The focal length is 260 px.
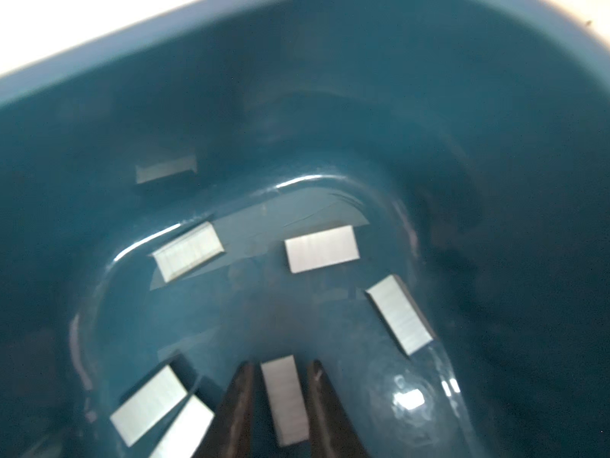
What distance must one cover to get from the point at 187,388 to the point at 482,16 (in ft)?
0.425

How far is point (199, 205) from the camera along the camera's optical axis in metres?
0.098

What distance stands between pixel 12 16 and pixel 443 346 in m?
0.234

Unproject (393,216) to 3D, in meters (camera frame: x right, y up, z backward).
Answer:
(0.034, 0.004, -0.104)

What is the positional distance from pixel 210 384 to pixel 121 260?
0.186 feet

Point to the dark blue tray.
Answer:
(310, 99)

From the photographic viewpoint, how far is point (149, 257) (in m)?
0.096

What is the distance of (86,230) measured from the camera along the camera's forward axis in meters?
0.080

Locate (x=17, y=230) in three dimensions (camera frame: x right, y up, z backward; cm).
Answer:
(-7.8, 0.0, -6.2)

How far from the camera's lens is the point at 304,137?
92mm

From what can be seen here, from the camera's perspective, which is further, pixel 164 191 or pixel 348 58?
pixel 164 191

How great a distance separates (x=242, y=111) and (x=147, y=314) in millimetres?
80

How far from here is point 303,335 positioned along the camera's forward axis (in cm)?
9.7

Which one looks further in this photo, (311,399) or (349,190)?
(349,190)

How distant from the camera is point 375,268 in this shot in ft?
0.332

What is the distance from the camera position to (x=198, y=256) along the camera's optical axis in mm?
98

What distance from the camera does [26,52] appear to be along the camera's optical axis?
0.350ft
